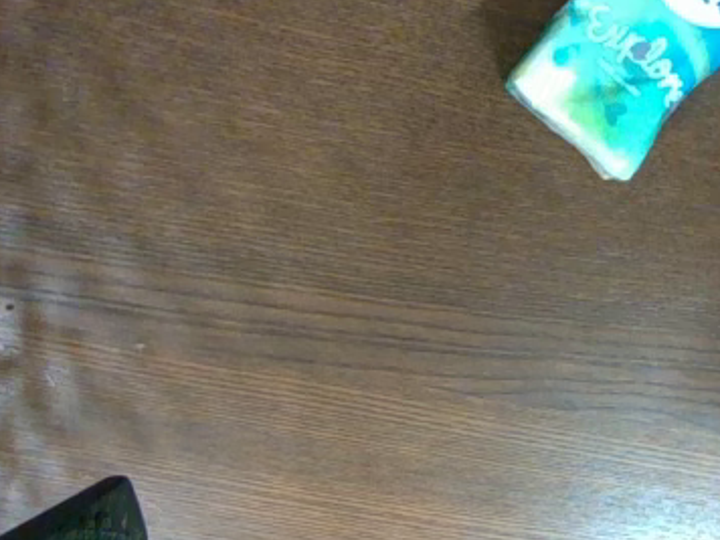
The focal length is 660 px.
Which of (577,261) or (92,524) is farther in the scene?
(577,261)

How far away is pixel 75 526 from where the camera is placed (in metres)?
0.086

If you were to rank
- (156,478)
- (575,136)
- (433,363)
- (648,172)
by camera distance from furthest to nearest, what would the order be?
(156,478) → (433,363) → (648,172) → (575,136)

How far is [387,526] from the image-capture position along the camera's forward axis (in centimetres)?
28.3

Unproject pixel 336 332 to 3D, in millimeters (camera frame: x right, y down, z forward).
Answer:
(-8, 25, 266)

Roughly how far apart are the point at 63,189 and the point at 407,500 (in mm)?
183

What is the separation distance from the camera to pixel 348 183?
252 mm

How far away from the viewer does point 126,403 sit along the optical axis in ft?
0.934

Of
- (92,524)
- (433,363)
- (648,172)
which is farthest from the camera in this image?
(433,363)

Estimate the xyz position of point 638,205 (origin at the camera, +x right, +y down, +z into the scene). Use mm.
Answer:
(106, -25, 238)

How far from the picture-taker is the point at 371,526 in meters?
0.284

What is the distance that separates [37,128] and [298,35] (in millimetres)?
103

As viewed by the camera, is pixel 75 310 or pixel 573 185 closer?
pixel 573 185

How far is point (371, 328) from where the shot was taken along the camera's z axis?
0.865 feet

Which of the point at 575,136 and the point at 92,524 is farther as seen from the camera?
the point at 575,136

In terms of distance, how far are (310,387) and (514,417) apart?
0.084 meters

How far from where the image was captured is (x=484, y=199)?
0.808 feet

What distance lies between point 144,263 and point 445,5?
0.150 meters

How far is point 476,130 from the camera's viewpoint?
24.1cm

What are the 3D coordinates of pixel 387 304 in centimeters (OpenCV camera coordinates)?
(1.2, 1.4, 26.1)

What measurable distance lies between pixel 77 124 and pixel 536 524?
0.795 feet

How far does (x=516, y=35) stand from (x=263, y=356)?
15.7 centimetres

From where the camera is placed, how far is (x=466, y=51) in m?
0.235
